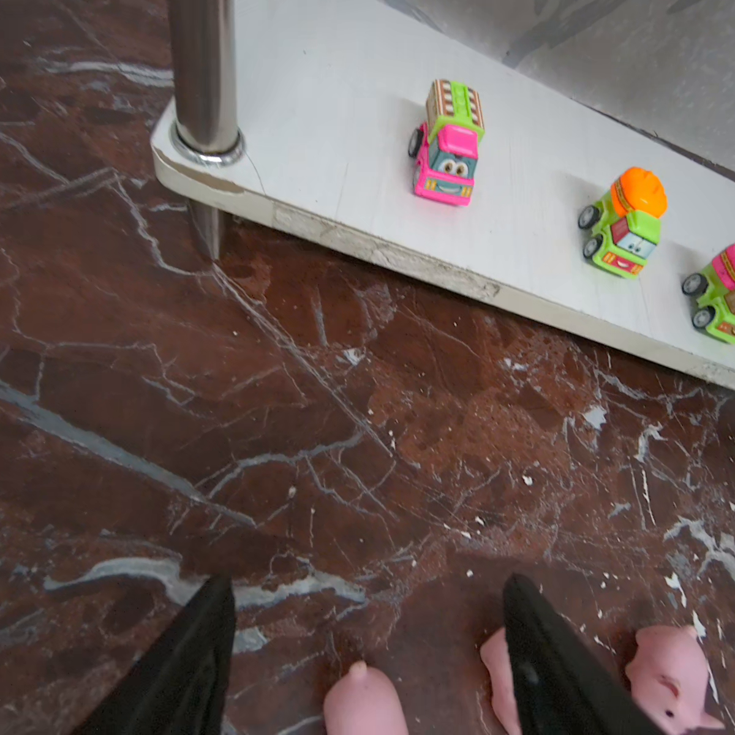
If you sort the pink-cab truck and the pink pig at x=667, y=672 by x ascending, which is at index 0, the pink pig or the pink-cab truck? -> The pink-cab truck
Would you be wrong to say the pink pig is in neither the centre nor the right of the picture? -> Yes
